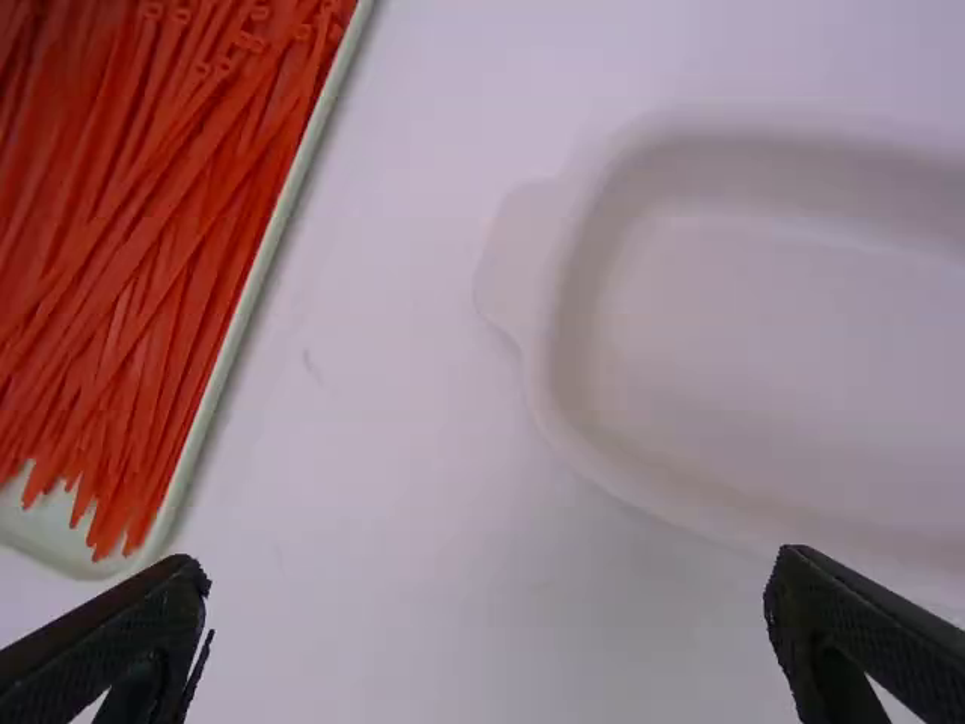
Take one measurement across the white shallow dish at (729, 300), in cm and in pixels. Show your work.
Physical size ≈ 14.4 cm
Edge pixels: (719, 124), (719, 540)
Apparent size = 540 − 124 = 416 px
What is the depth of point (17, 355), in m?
0.28
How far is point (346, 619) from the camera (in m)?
0.24
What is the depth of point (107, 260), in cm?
28.2
